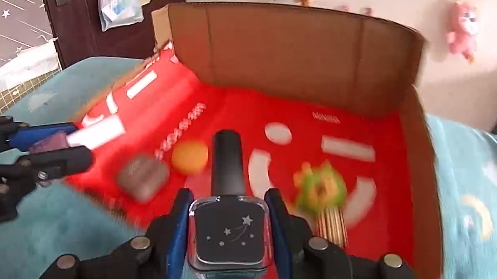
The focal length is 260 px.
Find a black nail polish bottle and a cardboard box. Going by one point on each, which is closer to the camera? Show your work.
Black nail polish bottle: at (229, 235), depth ~ 9.3 cm
Cardboard box: at (293, 41), depth ~ 30.7 cm
Comparison: 9.3 < 30.7
Answer: black nail polish bottle
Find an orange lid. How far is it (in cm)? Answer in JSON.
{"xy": [189, 156], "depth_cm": 25.6}
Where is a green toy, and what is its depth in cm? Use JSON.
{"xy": [319, 187], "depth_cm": 19.9}
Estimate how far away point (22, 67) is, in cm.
61.3
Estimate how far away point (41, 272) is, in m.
0.17
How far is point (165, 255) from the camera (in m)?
0.07
